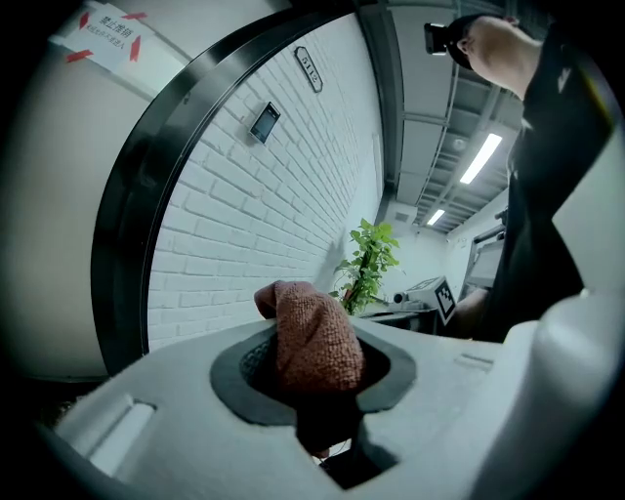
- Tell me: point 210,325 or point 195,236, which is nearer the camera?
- Point 195,236
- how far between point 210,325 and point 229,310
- 10.1 centimeters
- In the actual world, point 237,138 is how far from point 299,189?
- 39.6 centimeters
